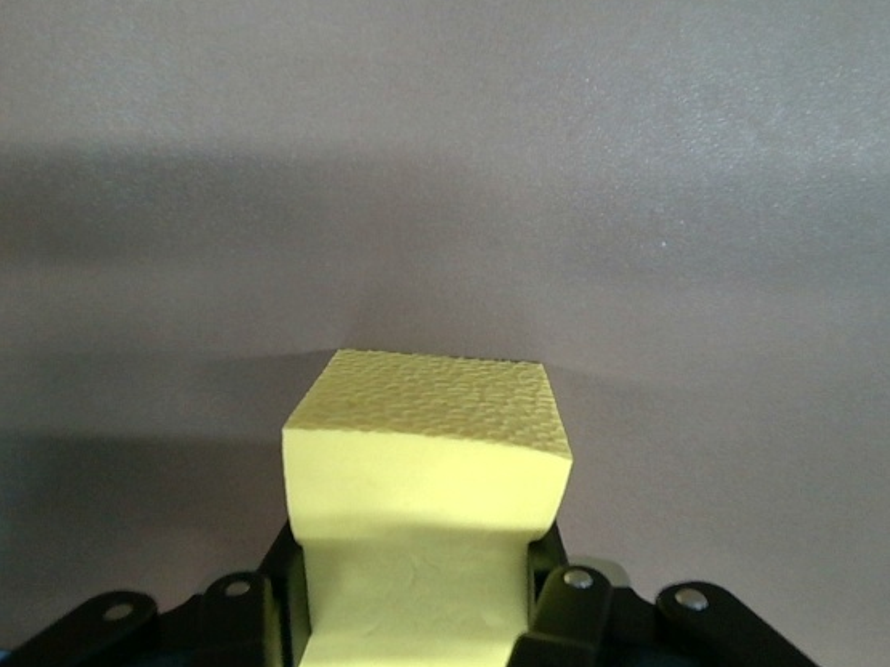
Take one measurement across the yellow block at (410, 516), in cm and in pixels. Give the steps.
Actual size ≈ 5.6 cm
Edge pixels: (291, 516), (554, 516)
Size in the image = 554 − 291 = 263 px
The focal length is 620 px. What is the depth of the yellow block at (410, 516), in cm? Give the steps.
Depth = focal length × actual size ÷ size in the image = 620 × 5.6 ÷ 263 = 13.2 cm
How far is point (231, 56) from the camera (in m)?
0.166
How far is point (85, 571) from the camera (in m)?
0.197
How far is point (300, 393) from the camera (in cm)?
18.3
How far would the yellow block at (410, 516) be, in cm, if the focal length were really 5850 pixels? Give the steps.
Depth = focal length × actual size ÷ size in the image = 5850 × 5.6 ÷ 263 = 124.6 cm
